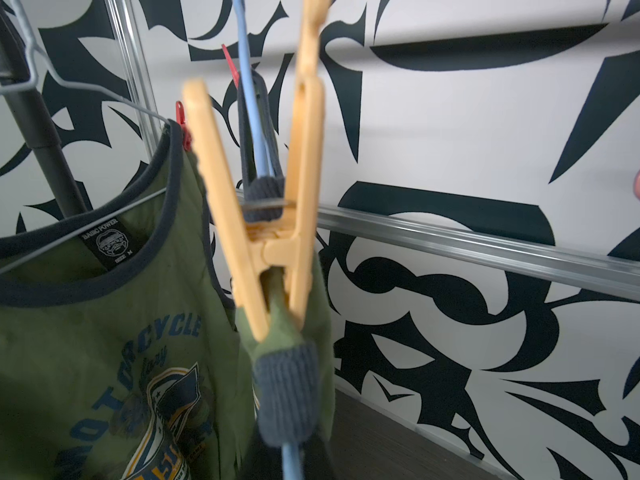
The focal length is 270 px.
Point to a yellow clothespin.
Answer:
(261,232)

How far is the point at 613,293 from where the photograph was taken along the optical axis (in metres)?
0.323

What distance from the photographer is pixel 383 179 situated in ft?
1.352

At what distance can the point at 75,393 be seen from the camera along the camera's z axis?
208mm

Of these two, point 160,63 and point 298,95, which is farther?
point 160,63

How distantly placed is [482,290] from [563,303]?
0.291ft

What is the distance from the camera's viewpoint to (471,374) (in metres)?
0.488

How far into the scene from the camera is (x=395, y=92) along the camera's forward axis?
356 millimetres

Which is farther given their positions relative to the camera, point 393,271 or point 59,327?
point 393,271

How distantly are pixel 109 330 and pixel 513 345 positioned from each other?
0.537 metres

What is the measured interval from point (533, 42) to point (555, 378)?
1.385 feet

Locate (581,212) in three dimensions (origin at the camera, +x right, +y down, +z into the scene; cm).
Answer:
(29.4, -2.9, 33.3)

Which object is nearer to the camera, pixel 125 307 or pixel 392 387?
pixel 125 307

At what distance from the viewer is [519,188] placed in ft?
1.137

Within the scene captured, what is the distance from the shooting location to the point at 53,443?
0.657 ft

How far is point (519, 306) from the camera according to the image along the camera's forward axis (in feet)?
1.337

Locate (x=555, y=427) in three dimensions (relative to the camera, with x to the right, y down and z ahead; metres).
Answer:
(0.370, 0.276, 0.457)

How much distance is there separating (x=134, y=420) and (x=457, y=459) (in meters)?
0.561
